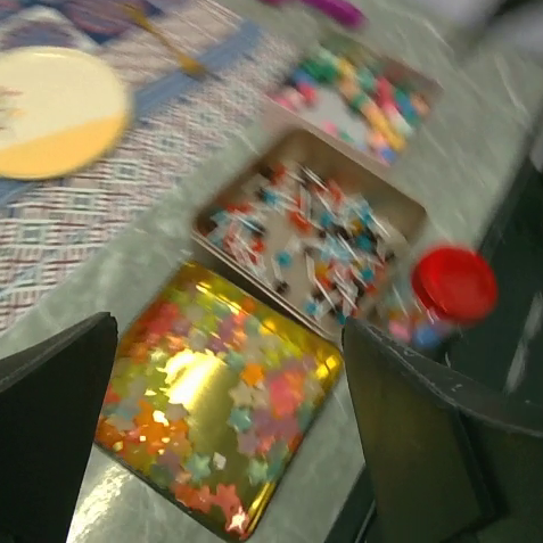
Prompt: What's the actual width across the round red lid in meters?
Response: 0.064

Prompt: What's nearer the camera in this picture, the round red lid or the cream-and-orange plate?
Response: round red lid

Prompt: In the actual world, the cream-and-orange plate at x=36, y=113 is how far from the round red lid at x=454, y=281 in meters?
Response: 0.483

